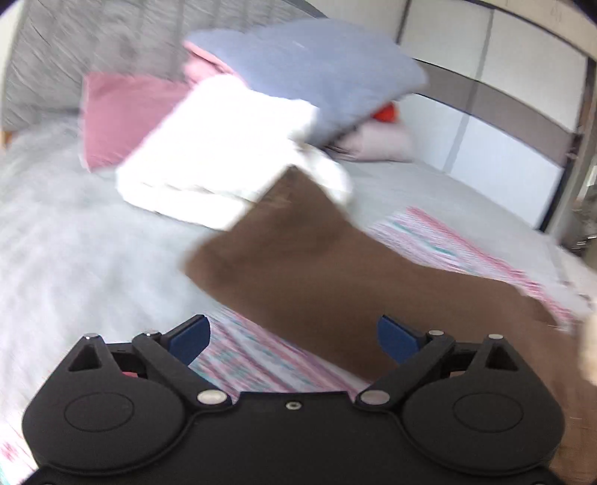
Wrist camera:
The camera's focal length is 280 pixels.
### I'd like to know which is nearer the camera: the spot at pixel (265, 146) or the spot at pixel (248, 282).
The spot at pixel (248, 282)

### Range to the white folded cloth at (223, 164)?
0.310 metres

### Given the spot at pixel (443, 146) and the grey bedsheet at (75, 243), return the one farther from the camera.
The spot at pixel (443, 146)

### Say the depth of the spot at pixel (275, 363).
0.210 metres

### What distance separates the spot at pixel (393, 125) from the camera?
1.009 metres

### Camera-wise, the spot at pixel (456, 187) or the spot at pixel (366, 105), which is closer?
The spot at pixel (366, 105)

